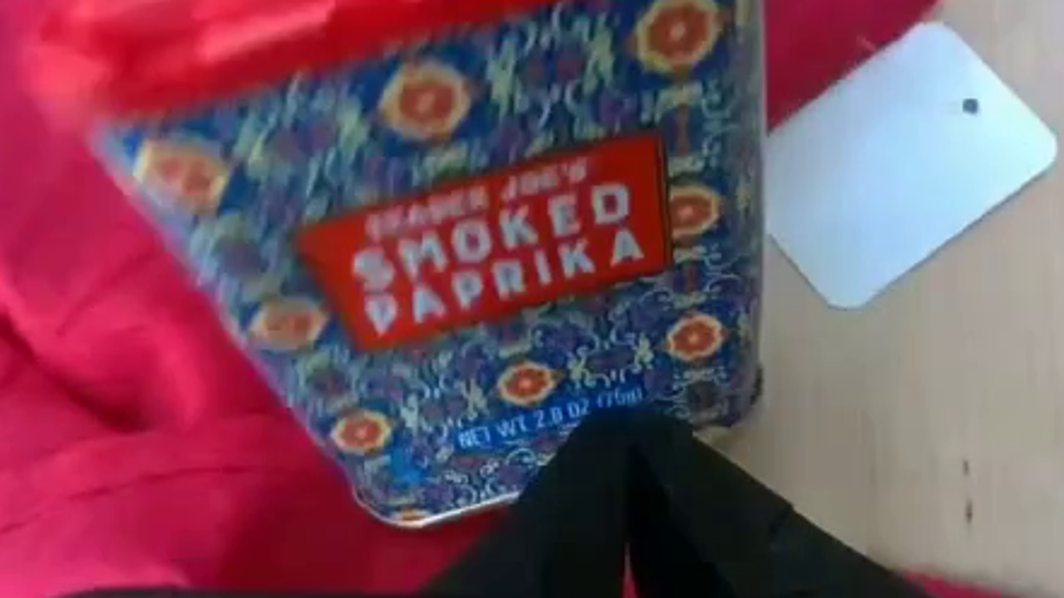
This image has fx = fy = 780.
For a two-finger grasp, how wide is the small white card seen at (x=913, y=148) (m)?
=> Around 0.04 metres, I'd say.
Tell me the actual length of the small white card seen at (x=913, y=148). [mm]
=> close to 51 millimetres
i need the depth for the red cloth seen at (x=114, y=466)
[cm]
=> The red cloth seen at (x=114, y=466) sits about 12 centimetres away.
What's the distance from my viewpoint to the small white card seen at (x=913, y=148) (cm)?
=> Close to 15 centimetres.
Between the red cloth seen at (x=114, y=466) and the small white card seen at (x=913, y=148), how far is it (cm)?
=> That's roughly 15 centimetres.
